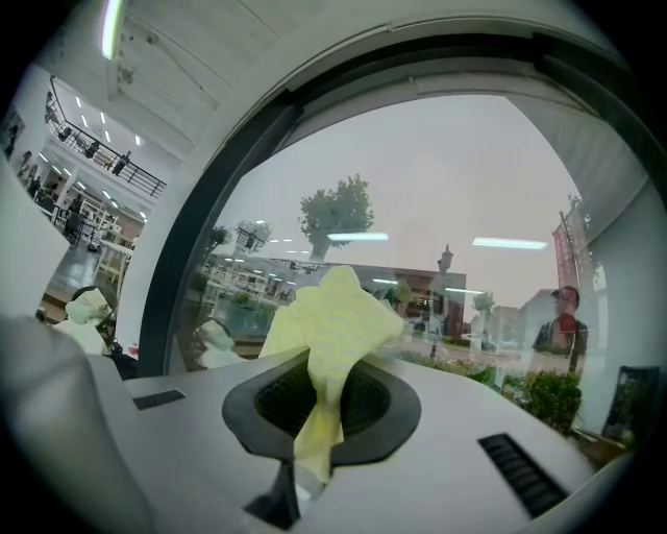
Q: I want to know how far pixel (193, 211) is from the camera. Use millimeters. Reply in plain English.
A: The camera sees pixel (193, 211) at a depth of 521 millimeters.
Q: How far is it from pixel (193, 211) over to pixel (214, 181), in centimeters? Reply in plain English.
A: The actual distance between pixel (193, 211) and pixel (214, 181) is close to 17.0 centimeters.
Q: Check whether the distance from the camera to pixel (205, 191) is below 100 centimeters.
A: Yes.
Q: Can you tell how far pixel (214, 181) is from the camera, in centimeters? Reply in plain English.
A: Relative to the camera, pixel (214, 181) sits at a depth of 57.4 centimeters.
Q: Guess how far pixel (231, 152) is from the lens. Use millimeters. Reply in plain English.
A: The z-distance from the camera to pixel (231, 152) is 609 millimeters.
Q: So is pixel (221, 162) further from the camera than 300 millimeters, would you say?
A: Yes.
